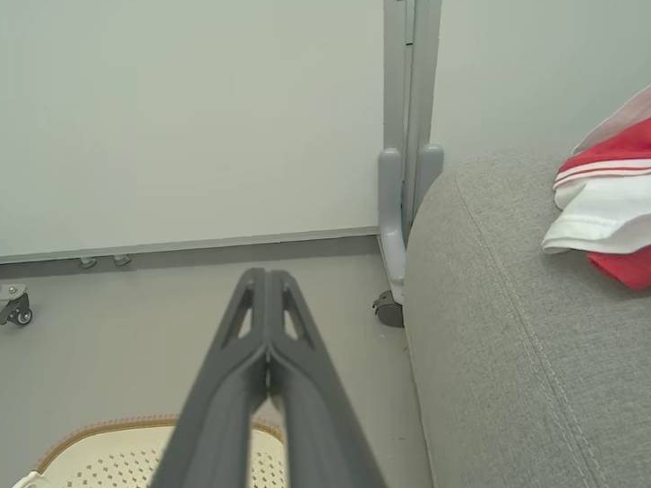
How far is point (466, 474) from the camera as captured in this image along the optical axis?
33.7cm

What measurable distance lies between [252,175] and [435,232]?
1.388ft

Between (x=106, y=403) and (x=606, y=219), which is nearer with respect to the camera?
(x=606, y=219)

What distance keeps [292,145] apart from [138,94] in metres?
0.279

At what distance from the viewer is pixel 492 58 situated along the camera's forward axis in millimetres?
714

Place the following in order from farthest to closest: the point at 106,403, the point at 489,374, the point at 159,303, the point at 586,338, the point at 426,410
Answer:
the point at 159,303 > the point at 106,403 > the point at 426,410 > the point at 489,374 > the point at 586,338

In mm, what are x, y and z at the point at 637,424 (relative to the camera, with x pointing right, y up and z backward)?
(160, -94, -252)

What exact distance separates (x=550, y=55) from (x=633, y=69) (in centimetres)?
13.1

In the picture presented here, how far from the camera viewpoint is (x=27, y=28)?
0.631m

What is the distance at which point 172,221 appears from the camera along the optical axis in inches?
33.61

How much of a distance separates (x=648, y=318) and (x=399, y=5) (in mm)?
549

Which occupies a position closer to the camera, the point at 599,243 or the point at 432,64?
the point at 599,243

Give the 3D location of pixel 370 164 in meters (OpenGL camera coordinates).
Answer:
(0.077, 0.142, -0.809)

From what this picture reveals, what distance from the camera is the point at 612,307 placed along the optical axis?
0.308 m

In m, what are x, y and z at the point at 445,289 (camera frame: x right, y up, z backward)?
(0.107, -0.042, -0.425)

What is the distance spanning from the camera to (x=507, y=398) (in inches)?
12.19

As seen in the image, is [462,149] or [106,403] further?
[462,149]

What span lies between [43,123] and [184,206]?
0.296 metres

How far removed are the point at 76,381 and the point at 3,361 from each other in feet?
0.615

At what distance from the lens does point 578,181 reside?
0.387 metres

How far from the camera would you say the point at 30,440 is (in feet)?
2.013

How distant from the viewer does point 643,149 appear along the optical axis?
0.368 meters

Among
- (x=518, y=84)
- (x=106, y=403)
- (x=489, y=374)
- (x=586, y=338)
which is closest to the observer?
(x=586, y=338)
